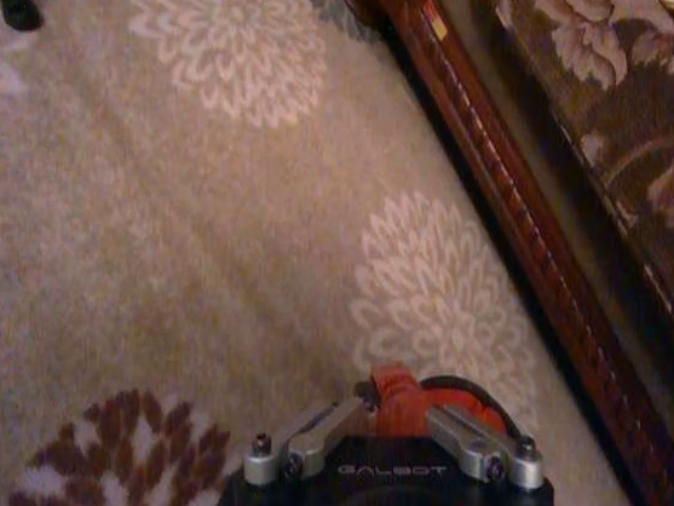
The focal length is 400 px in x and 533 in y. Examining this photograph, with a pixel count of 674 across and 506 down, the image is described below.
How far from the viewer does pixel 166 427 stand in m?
0.417

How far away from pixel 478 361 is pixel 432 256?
166mm

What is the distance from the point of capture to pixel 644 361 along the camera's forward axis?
64.4 cm

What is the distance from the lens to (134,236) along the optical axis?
46.0 centimetres

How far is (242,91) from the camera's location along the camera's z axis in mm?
608

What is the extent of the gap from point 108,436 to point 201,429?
0.087 meters

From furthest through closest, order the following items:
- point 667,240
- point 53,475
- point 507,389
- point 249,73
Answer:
point 507,389
point 249,73
point 667,240
point 53,475

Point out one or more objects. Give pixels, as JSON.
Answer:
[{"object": "bag", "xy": [391, 394]}]

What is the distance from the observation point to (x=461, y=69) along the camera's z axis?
69.3 cm

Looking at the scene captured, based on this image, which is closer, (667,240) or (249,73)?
(667,240)

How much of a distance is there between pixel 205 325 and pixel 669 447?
79.1 centimetres

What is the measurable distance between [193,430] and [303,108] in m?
0.412

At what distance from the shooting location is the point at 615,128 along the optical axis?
1.653ft

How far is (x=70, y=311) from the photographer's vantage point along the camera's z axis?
1.332 ft

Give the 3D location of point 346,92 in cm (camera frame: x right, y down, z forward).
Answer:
(1.9, -22.3, 73.6)

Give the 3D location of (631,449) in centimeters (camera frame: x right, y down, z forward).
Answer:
(54.5, 27.3, 68.9)

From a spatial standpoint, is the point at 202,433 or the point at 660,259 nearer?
the point at 202,433

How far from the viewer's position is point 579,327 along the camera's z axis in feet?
2.272
